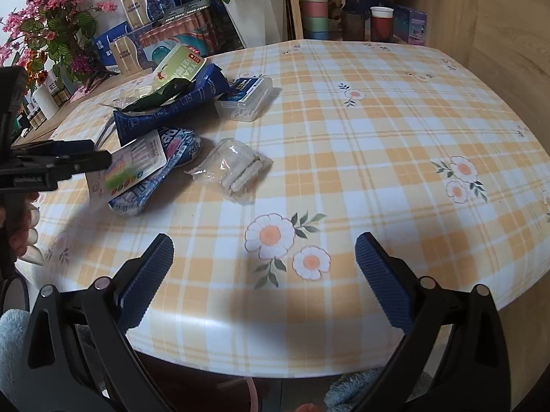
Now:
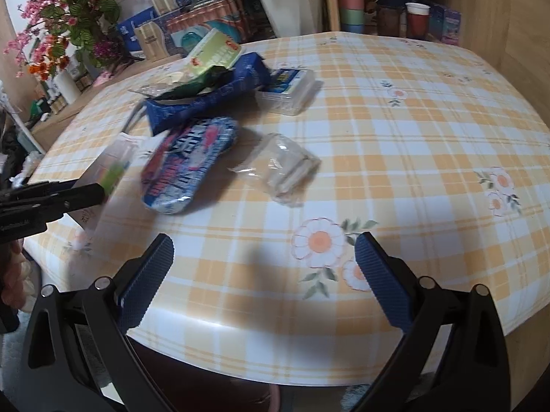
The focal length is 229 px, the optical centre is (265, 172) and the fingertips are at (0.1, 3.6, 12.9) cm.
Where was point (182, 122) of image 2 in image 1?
[147, 131]
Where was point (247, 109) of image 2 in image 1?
[208, 118]
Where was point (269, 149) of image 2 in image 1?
[223, 152]
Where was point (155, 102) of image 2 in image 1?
[122, 113]
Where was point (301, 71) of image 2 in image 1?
[259, 79]
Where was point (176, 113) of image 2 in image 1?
[141, 124]
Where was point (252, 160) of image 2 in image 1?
[207, 163]
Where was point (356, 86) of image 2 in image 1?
[313, 90]
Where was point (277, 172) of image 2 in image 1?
[228, 172]
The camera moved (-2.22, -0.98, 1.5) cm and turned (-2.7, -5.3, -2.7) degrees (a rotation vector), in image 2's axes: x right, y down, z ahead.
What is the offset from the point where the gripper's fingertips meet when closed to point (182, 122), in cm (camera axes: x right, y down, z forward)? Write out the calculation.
Same point in image 1: (147, 131)
Lens distortion: too large to triangulate
Depth by eye ~ 23.1 cm
Right of the camera ~ -9.0 cm
Down from the camera ~ -5.5 cm
Offset = (right, down, depth) - fingertips = (-9.0, -5.5, 23.1) - (0.1, 3.6, 12.9) = (-9.1, -9.1, 10.2) cm
Between the fingers? no
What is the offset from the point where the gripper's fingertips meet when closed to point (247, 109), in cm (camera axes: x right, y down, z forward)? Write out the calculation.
Same point in image 1: (208, 118)
Lens distortion: too large to triangulate
Depth by eye ~ 28.5 cm
Right of the camera ~ -2.3 cm
Down from the camera ~ -8.1 cm
Offset = (right, down, depth) - fingertips = (-2.3, -8.1, 28.5) - (0.1, 3.6, 12.9) = (-2.4, -11.7, 15.6) cm
Between the fingers? no
